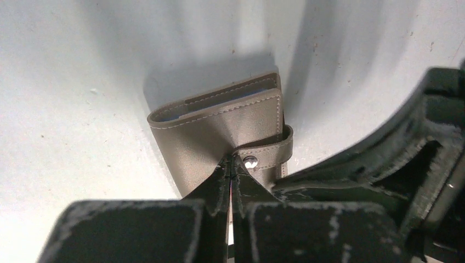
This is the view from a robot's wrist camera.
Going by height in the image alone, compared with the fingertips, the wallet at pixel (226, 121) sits higher.
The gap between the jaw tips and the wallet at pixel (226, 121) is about 0.03 m.
